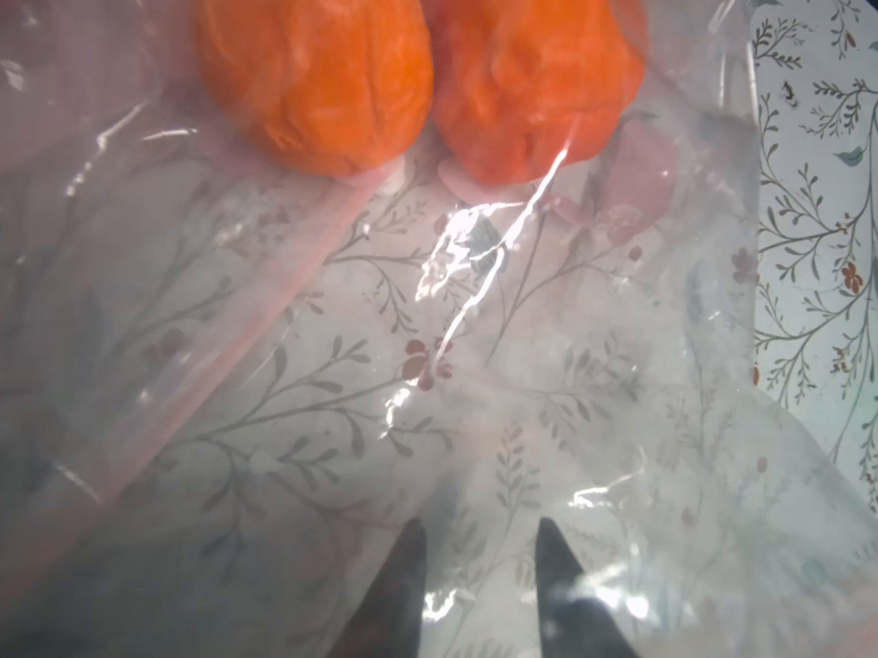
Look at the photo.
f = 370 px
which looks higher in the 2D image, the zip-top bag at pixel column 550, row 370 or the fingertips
the zip-top bag at pixel column 550, row 370
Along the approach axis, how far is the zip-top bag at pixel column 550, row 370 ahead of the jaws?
around 58mm
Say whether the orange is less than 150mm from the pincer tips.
yes
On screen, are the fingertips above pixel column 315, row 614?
yes
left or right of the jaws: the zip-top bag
right
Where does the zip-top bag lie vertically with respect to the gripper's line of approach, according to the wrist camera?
9mm up
